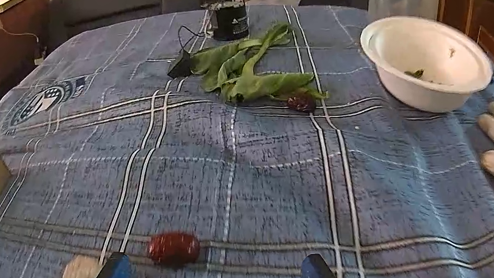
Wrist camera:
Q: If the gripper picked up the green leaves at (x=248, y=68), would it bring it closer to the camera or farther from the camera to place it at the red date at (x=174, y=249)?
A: closer
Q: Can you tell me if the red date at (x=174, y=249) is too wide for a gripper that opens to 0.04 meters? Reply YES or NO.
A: NO
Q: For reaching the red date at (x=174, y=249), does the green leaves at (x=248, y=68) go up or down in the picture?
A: down
